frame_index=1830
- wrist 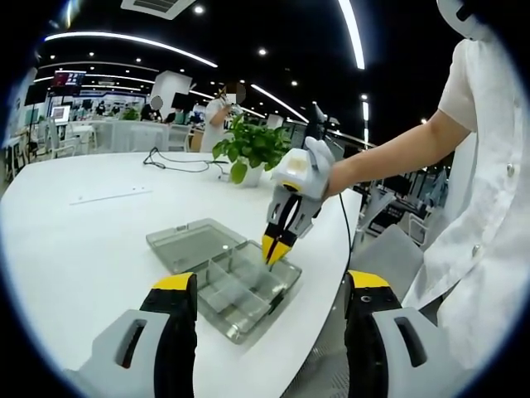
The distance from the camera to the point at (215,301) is 21.4 cm.
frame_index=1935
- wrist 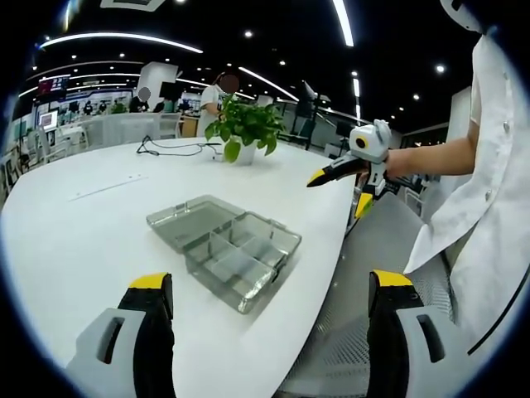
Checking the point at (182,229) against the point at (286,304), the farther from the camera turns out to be the point at (182,229).
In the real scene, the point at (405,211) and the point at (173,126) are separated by 330.2 cm, point to point.
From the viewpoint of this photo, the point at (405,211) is 27.1 cm away.
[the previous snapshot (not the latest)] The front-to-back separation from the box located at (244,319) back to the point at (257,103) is 528.4 cm.
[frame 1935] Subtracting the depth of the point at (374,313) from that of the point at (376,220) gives 27.8 cm.
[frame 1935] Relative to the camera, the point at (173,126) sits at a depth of 258.0 cm.
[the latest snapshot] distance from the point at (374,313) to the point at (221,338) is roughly 16.8 cm
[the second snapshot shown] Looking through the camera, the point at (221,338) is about 14.7 cm away.
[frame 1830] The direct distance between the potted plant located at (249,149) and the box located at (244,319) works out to 60.9 cm.
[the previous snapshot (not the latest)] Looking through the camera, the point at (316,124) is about 207.9 cm away.
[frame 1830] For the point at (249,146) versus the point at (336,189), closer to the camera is the point at (336,189).
